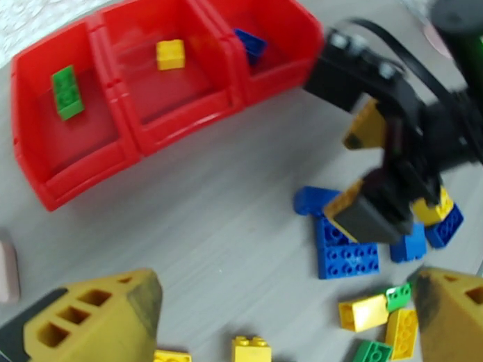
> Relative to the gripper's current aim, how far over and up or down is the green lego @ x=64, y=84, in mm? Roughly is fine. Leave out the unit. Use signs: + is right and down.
[-258, -35]
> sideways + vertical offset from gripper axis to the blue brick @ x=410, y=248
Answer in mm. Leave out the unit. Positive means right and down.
[+142, +141]
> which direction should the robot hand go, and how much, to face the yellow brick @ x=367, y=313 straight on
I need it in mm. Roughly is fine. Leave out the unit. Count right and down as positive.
[+84, +168]
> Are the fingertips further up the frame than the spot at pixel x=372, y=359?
yes
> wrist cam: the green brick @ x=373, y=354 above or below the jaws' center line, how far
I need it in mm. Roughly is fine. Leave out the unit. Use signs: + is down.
+208
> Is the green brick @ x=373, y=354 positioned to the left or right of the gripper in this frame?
right
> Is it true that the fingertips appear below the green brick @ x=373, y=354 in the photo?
no
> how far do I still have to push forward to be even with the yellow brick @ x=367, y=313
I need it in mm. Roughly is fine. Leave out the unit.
84
